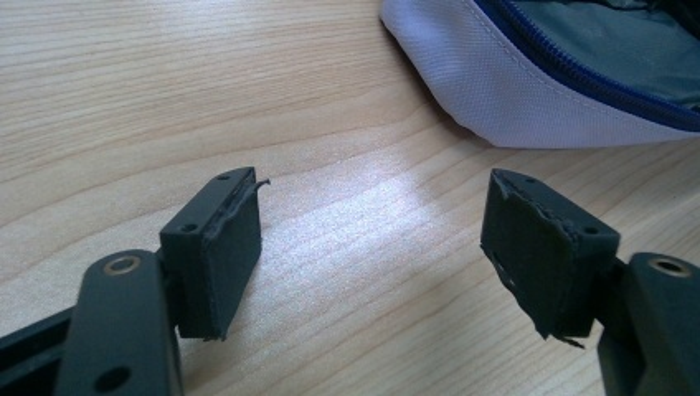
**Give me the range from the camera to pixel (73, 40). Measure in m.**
It's roughly 0.122 m from the lens.

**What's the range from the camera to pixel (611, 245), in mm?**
Estimated at 62 mm.

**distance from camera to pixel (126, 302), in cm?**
Its depth is about 5.8 cm.

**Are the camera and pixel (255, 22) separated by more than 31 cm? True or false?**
False

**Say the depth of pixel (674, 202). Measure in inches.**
Close to 6.2 in.

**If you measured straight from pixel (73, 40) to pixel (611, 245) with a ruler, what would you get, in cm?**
Estimated: 16.6 cm.

